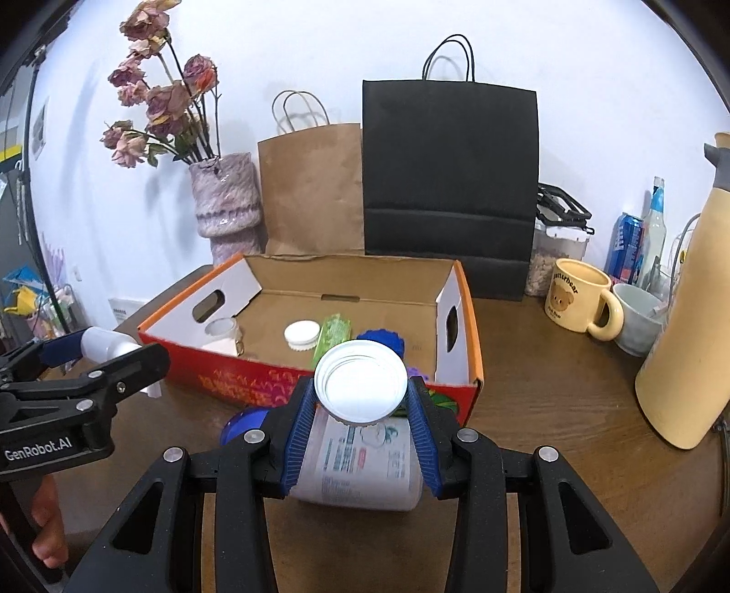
From the camera, the surface at (x=288, y=197) is more distant than the surface at (x=577, y=387) by 22.8 centimetres.
The vector from the surface at (x=160, y=234) to the surface at (x=530, y=120) has a length of 88.6 centimetres.
By my estimate, the surface at (x=360, y=548) is 12.9 centimetres from the camera.
Along the camera's viewing axis, the surface at (x=290, y=360) is 29.5 centimetres out.
How much farther the surface at (x=530, y=120) is than the surface at (x=176, y=353) from the camera: 4.4 centimetres.
By my estimate, the surface at (x=160, y=234) is 63.1 centimetres from the camera.
